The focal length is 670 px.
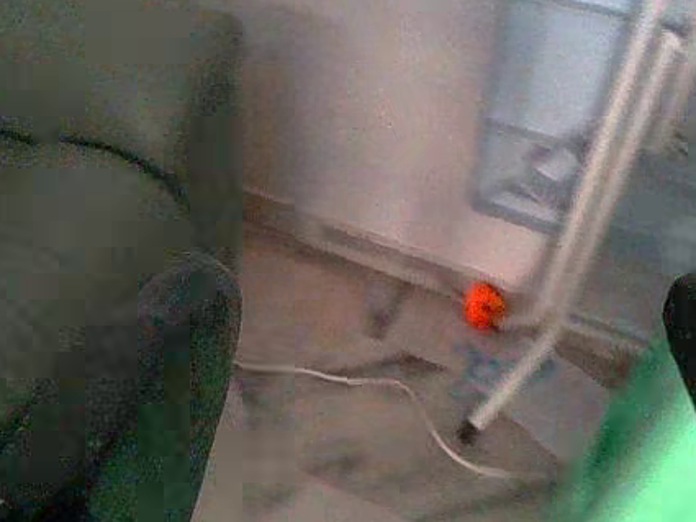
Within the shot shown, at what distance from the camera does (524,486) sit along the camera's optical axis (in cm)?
104.9

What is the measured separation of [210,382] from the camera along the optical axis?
3.48 inches

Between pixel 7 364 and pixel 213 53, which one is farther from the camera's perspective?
pixel 213 53

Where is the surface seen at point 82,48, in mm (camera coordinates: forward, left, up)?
(890, 347, 280)

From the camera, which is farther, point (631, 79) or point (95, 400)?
point (631, 79)

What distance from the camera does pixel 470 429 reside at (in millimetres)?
1119

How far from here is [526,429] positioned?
3.736 feet

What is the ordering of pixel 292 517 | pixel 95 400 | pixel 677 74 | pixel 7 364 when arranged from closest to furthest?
pixel 95 400, pixel 7 364, pixel 677 74, pixel 292 517

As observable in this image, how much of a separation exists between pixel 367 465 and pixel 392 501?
0.075m

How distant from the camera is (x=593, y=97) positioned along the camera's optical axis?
3.060 ft

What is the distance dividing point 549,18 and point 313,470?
0.764m

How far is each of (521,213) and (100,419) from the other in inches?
43.36

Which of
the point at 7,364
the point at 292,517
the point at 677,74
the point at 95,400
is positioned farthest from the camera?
the point at 292,517

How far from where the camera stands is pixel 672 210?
970mm

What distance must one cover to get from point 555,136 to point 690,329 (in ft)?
3.176

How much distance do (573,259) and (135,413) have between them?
100.8 centimetres

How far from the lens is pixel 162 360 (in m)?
0.073

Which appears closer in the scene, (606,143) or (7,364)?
(7,364)

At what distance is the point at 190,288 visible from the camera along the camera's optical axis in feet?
0.295

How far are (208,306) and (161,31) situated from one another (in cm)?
89.5

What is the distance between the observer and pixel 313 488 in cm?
102.9

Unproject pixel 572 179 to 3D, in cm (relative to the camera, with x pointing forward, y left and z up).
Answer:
(102.4, -35.6, 13.0)

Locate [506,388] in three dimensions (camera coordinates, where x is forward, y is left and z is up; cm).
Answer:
(108.7, -26.4, -21.1)
